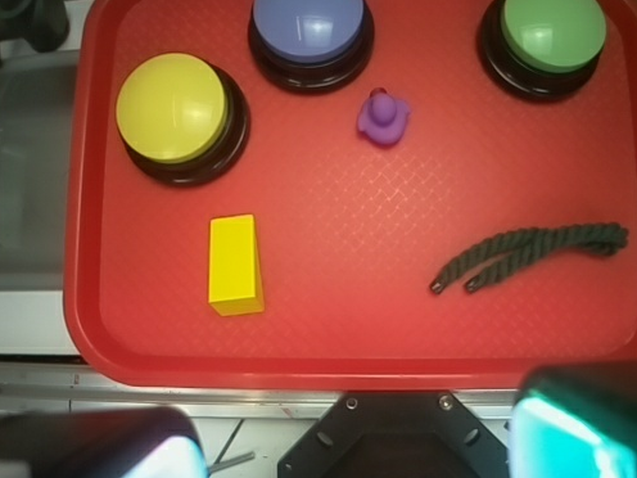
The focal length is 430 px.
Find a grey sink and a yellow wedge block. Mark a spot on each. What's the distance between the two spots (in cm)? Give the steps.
Grey sink: pixel (12, 159), depth ≈ 29.1 cm
Yellow wedge block: pixel (236, 266), depth ≈ 26.1 cm
Offset across the image ≈ 19.9 cm
Depth offset = 29.1 − 26.1 = 3.0 cm
Total distance = √(offset across the image² + depth offset²) = √(19.9² + 3.0²) = 20.1 cm
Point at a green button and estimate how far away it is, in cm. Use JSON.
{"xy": [554, 25], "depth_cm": 26.1}
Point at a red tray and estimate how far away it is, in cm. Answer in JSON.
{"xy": [360, 339], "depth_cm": 27.9}
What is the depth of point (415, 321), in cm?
28.0
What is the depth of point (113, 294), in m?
0.277
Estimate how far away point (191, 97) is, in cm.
24.8
